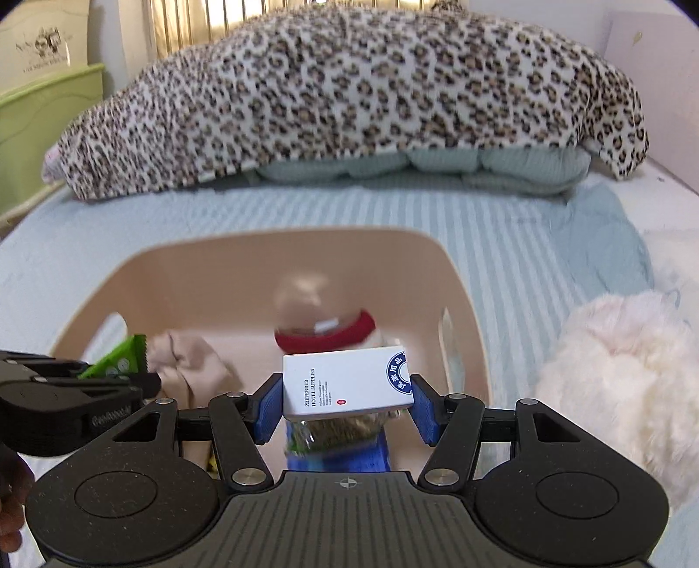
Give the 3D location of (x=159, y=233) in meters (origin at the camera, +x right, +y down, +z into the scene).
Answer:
(-0.336, -0.132, 0.506)

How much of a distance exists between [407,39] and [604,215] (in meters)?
0.449

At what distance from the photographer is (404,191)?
55.6 cm

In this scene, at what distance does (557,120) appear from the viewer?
0.398 meters

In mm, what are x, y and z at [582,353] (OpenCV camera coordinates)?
(155, 31, 175)

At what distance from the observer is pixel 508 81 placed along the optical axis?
0.395 metres

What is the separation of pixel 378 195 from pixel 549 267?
0.307 meters

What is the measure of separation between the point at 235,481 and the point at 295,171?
0.610 metres

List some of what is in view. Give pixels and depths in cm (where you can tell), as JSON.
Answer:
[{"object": "green cabinet", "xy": [39, 131]}, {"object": "beige plastic basket", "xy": [455, 282], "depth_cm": 20.5}, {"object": "fluffy white plush", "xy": [621, 380], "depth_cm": 15.3}, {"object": "leopard-print blanket", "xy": [350, 101], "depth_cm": 46.4}]

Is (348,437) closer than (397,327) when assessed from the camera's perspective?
Yes

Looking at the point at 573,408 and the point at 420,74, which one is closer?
the point at 573,408

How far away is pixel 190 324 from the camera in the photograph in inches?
12.73

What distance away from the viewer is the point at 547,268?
0.385 meters

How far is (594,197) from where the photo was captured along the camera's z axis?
45.1 cm

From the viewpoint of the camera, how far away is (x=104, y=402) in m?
0.118

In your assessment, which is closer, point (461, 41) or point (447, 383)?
point (447, 383)

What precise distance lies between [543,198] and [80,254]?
0.914 metres

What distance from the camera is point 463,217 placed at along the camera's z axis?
47.4 cm
